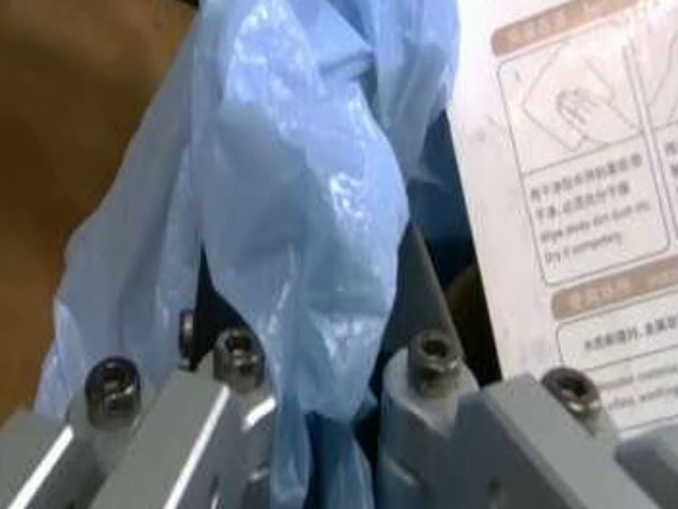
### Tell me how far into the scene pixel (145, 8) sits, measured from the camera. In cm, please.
I'd say 143.0 centimetres.

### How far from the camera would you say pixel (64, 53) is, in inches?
Estimated at 47.7 inches.

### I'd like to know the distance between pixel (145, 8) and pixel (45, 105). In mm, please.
I get 397 millimetres.

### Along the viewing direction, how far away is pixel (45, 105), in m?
1.121 metres or so.

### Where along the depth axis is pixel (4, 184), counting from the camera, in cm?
Its depth is about 99.6 centimetres.

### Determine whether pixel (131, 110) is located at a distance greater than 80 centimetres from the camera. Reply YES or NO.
YES.

